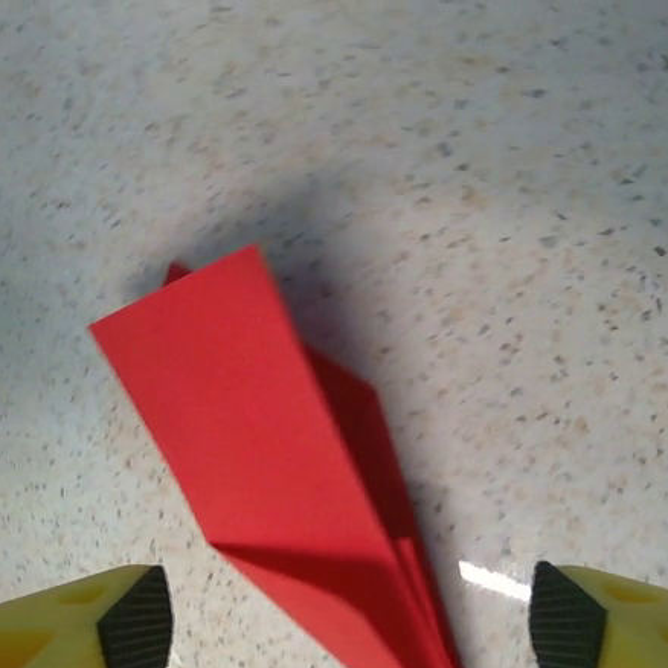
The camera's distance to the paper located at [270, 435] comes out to 7.2 inches.
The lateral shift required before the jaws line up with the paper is 0.9 inches left.
